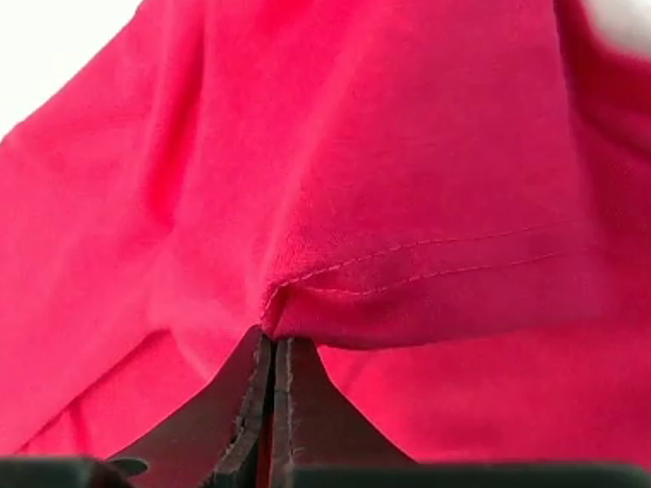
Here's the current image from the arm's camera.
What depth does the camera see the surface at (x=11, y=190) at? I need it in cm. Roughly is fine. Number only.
30
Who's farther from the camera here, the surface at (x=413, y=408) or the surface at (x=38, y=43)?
surface at (x=38, y=43)
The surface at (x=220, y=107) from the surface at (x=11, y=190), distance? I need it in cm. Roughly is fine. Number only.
14
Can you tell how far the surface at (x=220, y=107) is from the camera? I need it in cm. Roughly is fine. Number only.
20
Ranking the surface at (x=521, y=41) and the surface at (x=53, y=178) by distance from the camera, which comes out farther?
surface at (x=53, y=178)
